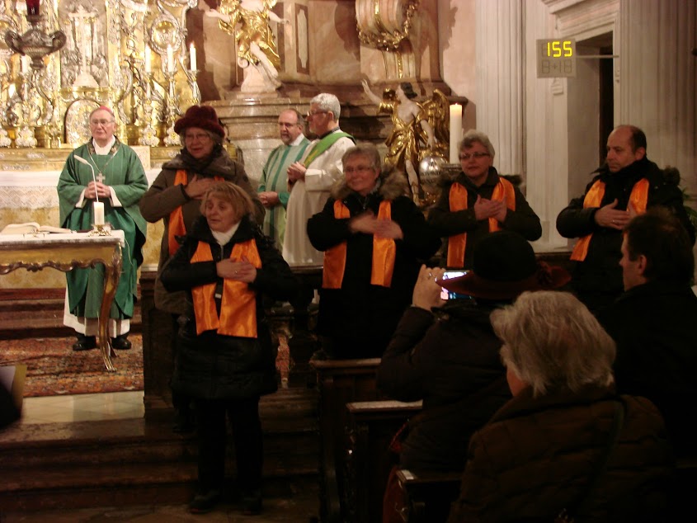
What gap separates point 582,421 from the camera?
7.57 feet

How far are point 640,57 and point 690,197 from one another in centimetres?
92

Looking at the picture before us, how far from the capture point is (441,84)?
9.94m

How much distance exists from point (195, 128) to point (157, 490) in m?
1.76

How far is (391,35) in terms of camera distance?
995 centimetres

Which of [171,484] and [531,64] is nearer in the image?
[171,484]

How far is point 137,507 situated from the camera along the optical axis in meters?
5.01

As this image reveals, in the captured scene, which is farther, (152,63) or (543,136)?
(152,63)

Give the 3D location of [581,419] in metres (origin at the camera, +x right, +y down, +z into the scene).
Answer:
(0.50, 0.34, 2.31)

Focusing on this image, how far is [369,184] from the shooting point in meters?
4.90

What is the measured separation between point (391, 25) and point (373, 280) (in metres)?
5.56

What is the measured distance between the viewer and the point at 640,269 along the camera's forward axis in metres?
3.25

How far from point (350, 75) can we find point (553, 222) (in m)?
3.27

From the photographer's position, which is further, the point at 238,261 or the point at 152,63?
the point at 152,63

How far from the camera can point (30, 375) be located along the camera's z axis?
7024mm

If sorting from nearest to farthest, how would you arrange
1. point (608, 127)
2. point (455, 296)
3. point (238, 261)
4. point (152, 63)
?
point (455, 296) < point (238, 261) < point (608, 127) < point (152, 63)

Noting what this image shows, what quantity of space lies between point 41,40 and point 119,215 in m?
1.72

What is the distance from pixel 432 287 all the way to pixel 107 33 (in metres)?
7.44

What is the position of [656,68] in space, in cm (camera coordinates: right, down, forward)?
(189, -118, 654)

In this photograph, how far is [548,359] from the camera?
2361 mm

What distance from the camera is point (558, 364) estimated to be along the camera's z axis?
2355 mm

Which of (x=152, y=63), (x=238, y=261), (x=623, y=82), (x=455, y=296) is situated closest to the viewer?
(x=455, y=296)

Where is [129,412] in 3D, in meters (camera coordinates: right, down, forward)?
(-1.21, 0.83, 5.88)
